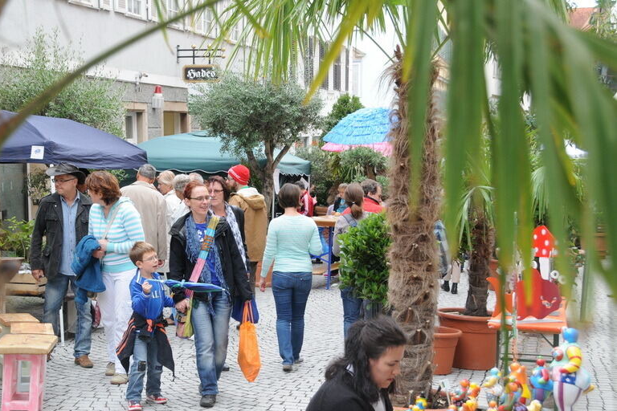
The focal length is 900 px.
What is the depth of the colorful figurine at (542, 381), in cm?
441.8
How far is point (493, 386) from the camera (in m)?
4.16
